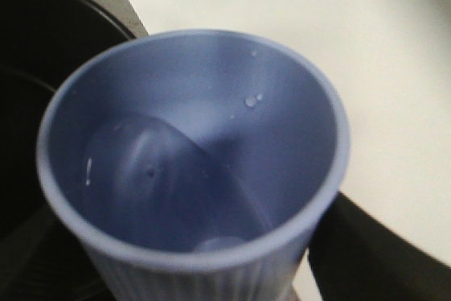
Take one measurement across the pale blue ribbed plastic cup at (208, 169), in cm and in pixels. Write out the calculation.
Real size ≈ 8.0 cm
Endpoints: (38, 169), (345, 169)
Size in pixels = 345 - 38 = 307 px
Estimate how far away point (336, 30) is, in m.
0.36
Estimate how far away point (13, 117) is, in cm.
25.6
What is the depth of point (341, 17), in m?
0.35
